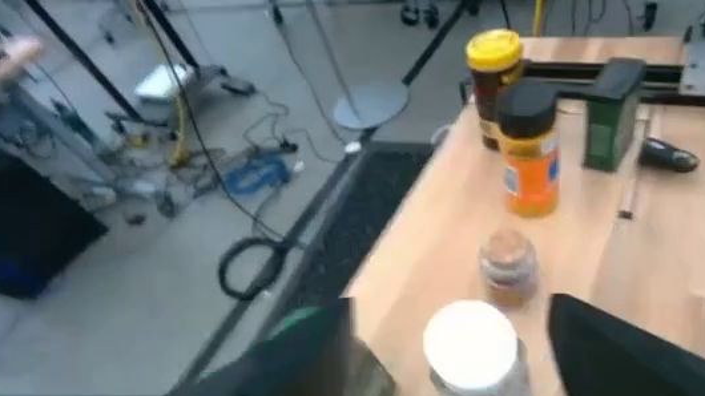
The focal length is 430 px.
Need the closer of the lid at (494, 48) and the white-lidded jar at (472, 343) to the camera.
Answer: white-lidded jar
How wide is the lid at (494, 48), for grasping purposes (centimeters)? Number only.
Answer: 5.0
Tell me how far it is between the lid at (494, 48) and the white-lidded jar at (472, 343). [centimeters] Number only.
Answer: 28.2
